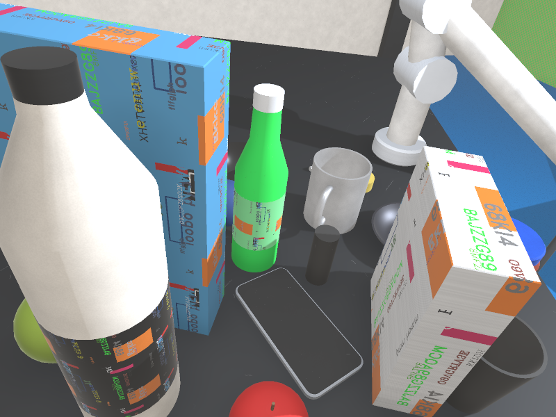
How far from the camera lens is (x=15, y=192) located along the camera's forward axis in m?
0.184

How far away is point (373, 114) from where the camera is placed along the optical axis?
90.9 cm

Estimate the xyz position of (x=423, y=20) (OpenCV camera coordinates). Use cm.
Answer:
(21.6, -27.9, 57.2)

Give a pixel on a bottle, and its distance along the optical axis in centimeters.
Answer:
(86, 242), 19.2 centimeters

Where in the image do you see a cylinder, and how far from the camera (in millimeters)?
(322, 254), 455 millimeters

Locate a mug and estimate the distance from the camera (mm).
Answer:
[336,188], 517 mm

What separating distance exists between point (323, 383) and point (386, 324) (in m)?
0.086

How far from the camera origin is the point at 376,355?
40.1cm

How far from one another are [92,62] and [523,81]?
0.611m

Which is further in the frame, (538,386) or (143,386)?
(538,386)

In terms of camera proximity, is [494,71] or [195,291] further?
[494,71]

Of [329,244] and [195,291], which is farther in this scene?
[329,244]

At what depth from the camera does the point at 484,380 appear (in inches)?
13.24

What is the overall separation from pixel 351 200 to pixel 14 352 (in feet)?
1.379

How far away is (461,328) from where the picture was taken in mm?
287

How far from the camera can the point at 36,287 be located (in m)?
0.207

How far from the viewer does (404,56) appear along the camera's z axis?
2.198 ft

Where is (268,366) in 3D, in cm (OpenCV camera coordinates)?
(-1.0, 16.4, 39.9)

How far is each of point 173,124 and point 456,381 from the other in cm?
31.1

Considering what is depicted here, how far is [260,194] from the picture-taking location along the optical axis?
0.416m
